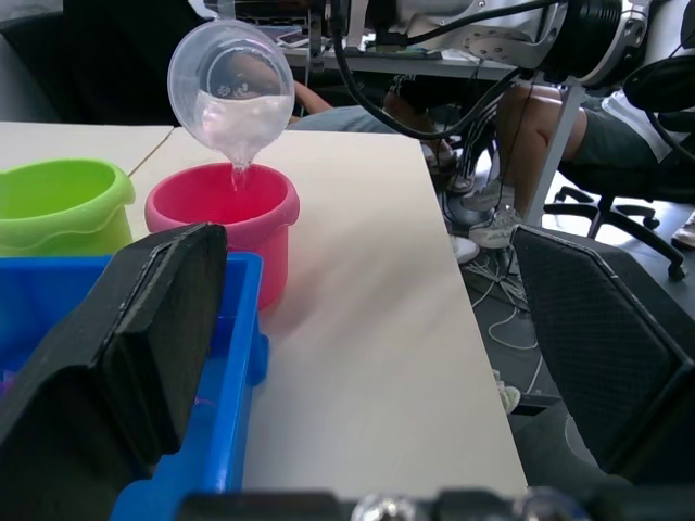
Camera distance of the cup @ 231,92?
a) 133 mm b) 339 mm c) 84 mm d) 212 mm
b
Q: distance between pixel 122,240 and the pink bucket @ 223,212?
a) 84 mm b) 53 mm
a
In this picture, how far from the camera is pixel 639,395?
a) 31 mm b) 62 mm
b
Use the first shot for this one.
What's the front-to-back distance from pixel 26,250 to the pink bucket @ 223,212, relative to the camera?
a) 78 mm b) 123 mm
a
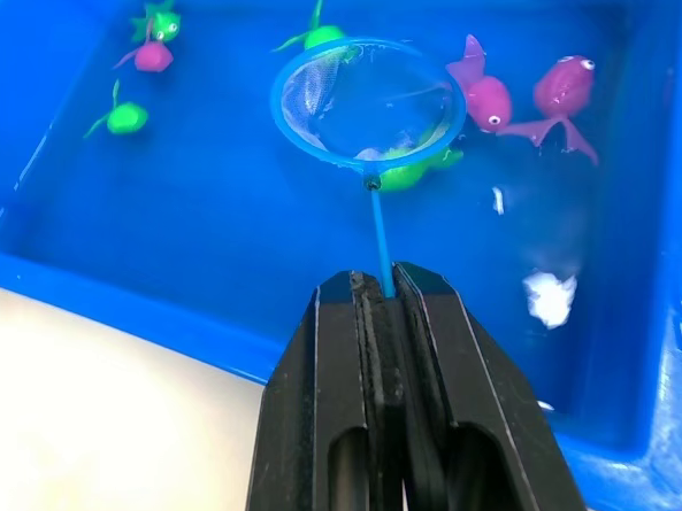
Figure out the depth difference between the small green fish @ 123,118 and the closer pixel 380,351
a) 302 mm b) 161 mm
b
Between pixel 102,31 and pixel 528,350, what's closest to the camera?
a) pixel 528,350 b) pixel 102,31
a
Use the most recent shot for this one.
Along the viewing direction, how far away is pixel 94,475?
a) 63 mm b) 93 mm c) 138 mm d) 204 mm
d
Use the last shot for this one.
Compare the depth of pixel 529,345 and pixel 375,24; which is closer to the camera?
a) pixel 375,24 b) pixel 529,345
b
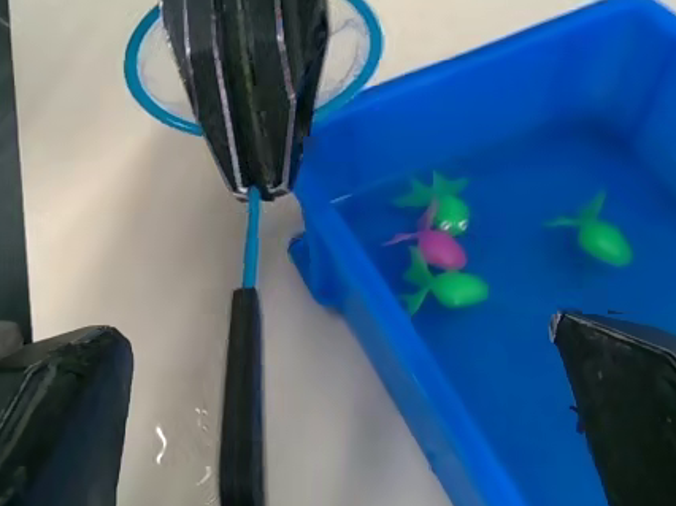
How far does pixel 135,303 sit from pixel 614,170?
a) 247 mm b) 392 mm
a
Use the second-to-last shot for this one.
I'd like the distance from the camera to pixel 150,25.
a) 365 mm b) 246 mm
b
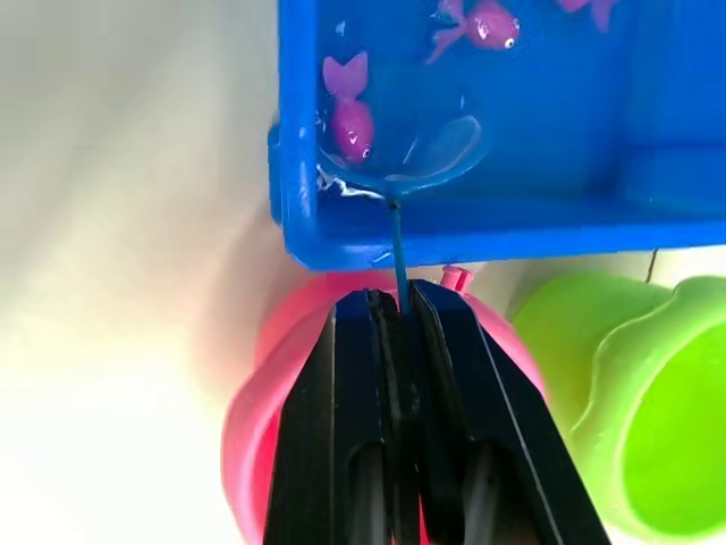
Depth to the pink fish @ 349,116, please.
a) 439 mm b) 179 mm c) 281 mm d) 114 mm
b
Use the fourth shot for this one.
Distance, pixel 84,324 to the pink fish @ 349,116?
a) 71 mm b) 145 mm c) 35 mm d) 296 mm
b
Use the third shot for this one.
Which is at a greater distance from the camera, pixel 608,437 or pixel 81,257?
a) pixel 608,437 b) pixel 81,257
b
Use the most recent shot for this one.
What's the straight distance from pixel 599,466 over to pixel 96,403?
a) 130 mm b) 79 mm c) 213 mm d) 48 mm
c
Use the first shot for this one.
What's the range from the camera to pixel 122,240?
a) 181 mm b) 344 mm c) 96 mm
b
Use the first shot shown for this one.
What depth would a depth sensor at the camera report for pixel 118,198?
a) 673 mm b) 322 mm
b
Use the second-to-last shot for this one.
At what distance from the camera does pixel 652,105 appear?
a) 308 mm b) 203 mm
a
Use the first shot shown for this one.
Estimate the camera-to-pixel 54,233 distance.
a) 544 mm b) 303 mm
b
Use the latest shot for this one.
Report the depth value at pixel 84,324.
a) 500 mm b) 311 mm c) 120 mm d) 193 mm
d
